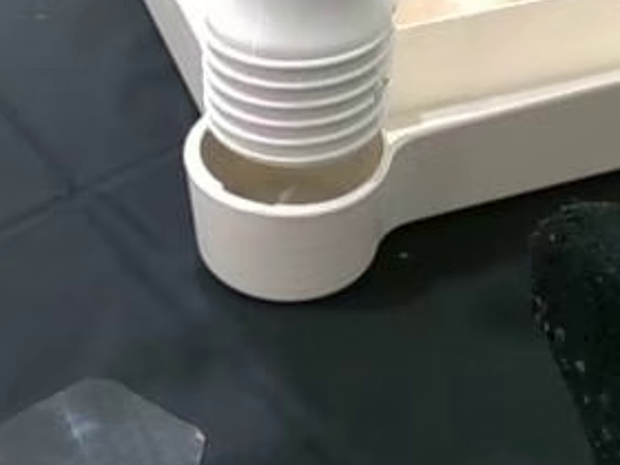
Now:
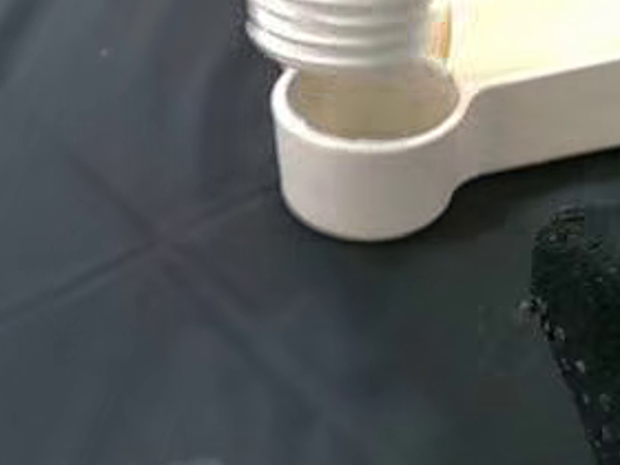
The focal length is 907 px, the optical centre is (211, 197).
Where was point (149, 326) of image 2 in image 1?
[66, 264]
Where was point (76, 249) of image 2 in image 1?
[2, 195]
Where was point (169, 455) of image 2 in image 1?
[78, 375]
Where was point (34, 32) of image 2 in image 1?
out of view
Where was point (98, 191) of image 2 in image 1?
[25, 143]
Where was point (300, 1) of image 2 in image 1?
moved
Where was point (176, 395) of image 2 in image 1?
[87, 324]
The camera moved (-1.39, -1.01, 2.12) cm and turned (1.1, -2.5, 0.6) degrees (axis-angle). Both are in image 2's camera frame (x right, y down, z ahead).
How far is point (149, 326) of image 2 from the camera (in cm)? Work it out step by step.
Same point in image 1: (66, 264)
Lens distortion: small
Corrected for the turn = (66, 264) rotated by (-1.1, 2.5, -0.6) degrees = (107, 282)
Shift in y = 282 - 326 = -44 px
Pixels from centre = 282 - 197 = 85 px
Depth = (focal length * move down - pixels from centre * move ahead) / shift = (907 * (-1.01) - 85 * 2.12) / (-44) = (-916.07 - 180.2) / (-44) = -1096.27 / (-44) = 24.9 cm
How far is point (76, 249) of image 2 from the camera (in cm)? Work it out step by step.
Same point in image 1: (2, 195)
Lens distortion: small
Corrected for the turn = (2, 195) rotated by (-1.1, 2.5, -0.6) degrees = (43, 214)
Shift in y = 214 - 249 = -35 px
Pixels from centre = 214 - 197 = 17 px
Depth = (focal length * move down - pixels from centre * move ahead) / shift = (907 * (-1.01) - 17 * 2.12) / (-35) = (-916.07 - 36.04) / (-35) = -952.11 / (-35) = 27.2 cm
